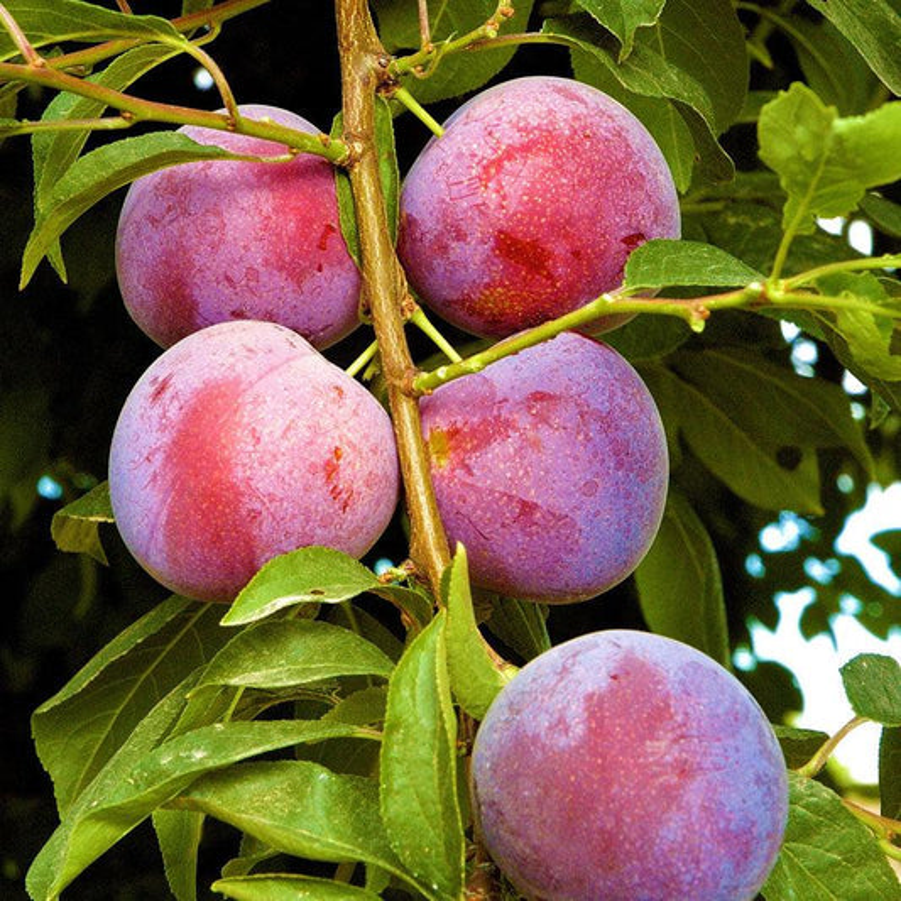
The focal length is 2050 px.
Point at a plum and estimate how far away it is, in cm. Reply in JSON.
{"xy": [629, 776], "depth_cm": 34.0}
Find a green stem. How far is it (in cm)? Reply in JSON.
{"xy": [585, 318], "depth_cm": 36.5}
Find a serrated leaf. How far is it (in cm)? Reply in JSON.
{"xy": [109, 180], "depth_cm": 40.0}
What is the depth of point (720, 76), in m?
0.51
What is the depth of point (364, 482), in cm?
39.6
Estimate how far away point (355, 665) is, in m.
0.38
